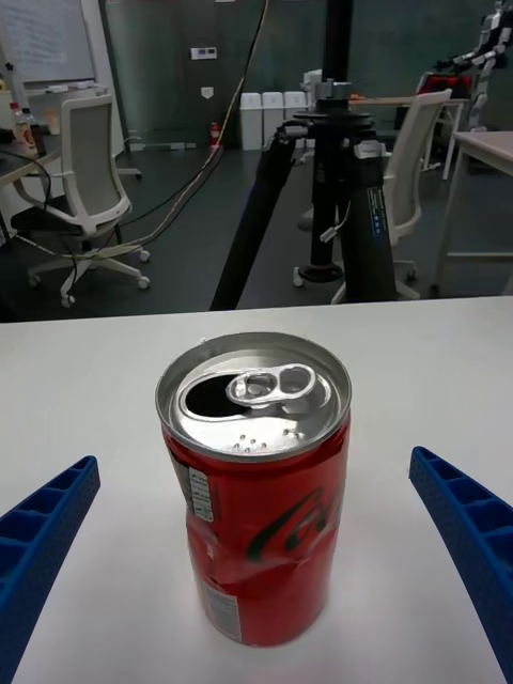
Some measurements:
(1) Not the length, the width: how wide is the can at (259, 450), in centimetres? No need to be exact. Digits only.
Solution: 4
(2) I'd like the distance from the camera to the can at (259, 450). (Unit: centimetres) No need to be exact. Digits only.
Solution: 10
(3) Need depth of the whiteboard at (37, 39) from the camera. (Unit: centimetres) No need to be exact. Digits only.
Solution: 291
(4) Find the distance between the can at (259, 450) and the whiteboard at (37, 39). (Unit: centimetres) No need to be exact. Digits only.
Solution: 386
